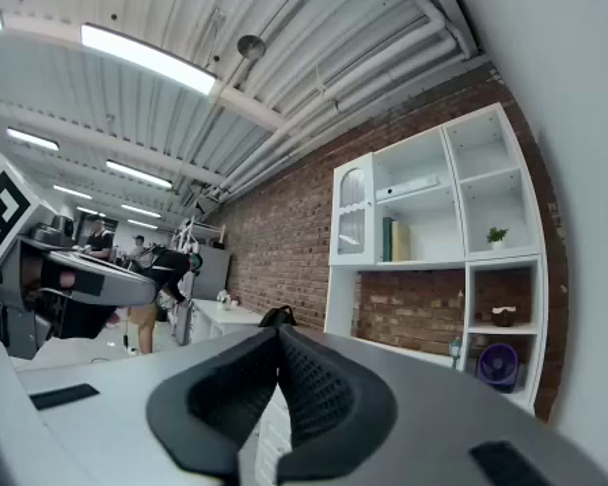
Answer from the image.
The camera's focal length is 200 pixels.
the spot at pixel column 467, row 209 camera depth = 80 centimeters
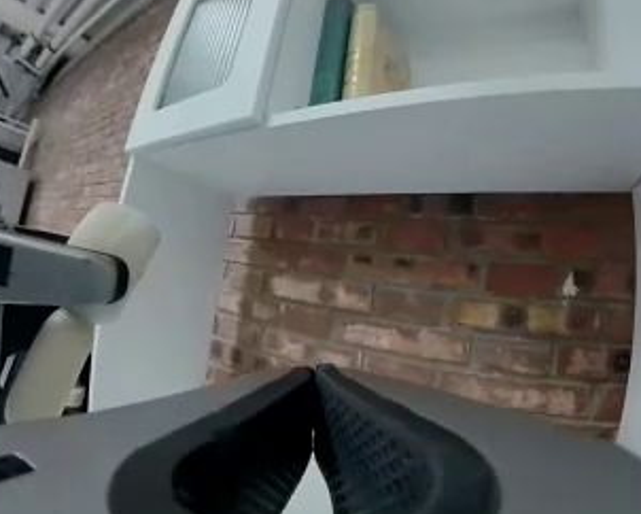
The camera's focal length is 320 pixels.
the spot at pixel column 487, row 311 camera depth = 49 centimeters
